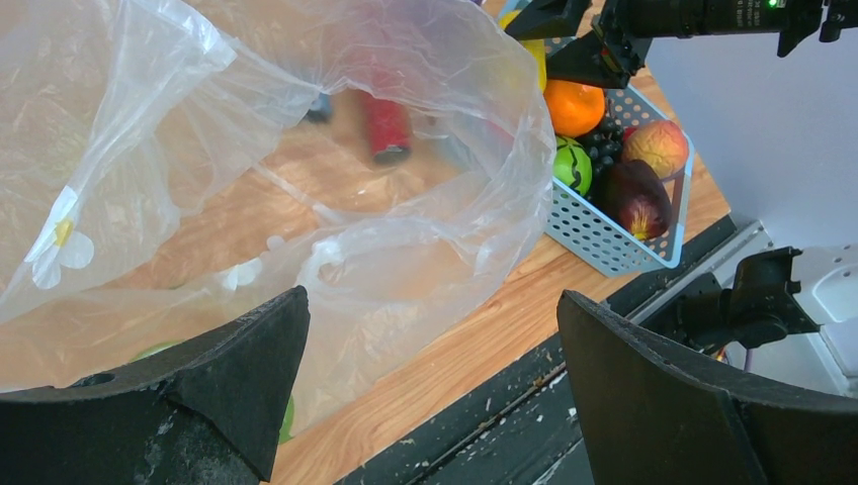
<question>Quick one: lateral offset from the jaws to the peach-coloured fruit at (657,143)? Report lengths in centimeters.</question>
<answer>right 23.4cm</answer>
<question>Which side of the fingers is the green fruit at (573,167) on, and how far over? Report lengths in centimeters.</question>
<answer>right 13.6cm</answer>
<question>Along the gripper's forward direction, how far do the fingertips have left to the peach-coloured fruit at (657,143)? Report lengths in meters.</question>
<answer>0.295m</answer>
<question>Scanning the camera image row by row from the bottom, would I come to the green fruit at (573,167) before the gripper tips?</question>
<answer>no</answer>
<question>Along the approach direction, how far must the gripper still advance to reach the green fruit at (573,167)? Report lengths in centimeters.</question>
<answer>25.5cm</answer>
